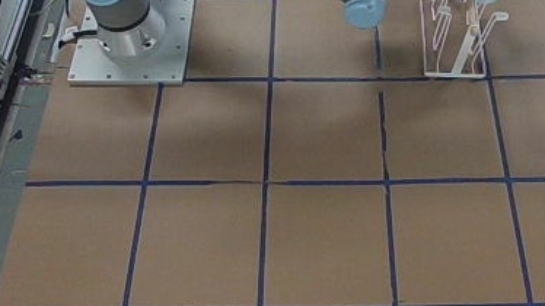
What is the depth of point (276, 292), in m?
0.96
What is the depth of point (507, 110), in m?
1.14
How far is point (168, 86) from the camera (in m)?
1.18
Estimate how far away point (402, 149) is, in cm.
109.3
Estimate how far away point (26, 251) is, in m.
1.00
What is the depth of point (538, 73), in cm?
117.9
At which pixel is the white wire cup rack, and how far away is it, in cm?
(455, 28), 123.7 cm
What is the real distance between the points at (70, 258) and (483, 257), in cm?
75.9
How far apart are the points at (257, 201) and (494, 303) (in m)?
0.47
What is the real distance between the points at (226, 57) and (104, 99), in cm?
27.7
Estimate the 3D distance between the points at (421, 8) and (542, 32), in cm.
28.0
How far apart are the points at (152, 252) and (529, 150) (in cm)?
76.3
